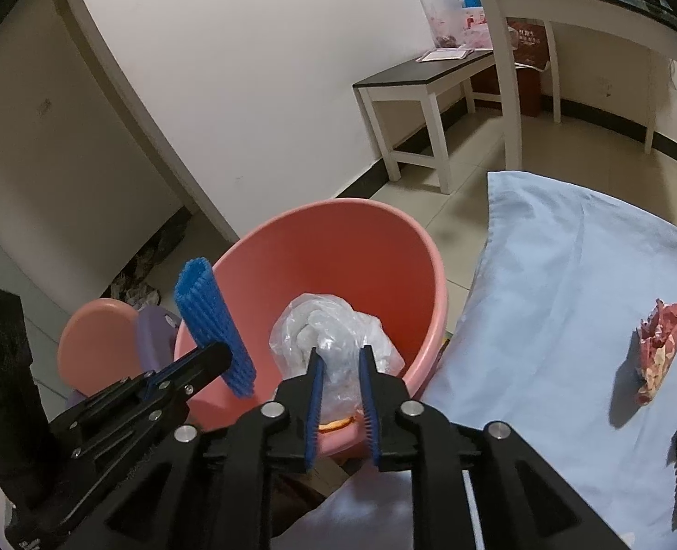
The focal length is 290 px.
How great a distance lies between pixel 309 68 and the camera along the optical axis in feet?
2.402

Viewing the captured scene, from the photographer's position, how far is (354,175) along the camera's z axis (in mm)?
1041

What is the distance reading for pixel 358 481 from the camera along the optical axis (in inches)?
5.29

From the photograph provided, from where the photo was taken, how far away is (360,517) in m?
0.114

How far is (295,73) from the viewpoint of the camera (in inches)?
28.06

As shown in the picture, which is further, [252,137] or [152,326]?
[252,137]

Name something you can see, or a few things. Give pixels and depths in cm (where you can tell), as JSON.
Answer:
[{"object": "light blue cloth", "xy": [574, 294], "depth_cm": 14.8}, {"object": "pink bucket", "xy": [343, 203], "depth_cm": 24.9}, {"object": "blue foam net", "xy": [209, 312]}, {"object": "crumpled clear plastic bag", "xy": [329, 326]}, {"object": "red wrapper", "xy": [662, 345]}]

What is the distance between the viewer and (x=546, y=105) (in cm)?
111.4

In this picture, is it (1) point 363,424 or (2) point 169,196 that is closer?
(1) point 363,424

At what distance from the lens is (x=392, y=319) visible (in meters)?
0.290

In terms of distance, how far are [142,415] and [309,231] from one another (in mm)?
223

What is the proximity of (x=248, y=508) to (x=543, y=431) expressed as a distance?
15.6 centimetres

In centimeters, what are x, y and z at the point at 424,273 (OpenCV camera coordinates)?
(5.8, -0.1, 18.6)

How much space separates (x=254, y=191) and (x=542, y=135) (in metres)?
1.373

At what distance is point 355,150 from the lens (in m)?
0.995

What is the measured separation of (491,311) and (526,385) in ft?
0.177

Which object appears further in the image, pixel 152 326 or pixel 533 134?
pixel 533 134

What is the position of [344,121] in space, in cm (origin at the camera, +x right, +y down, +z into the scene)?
(2.2, -54.5, 91.1)
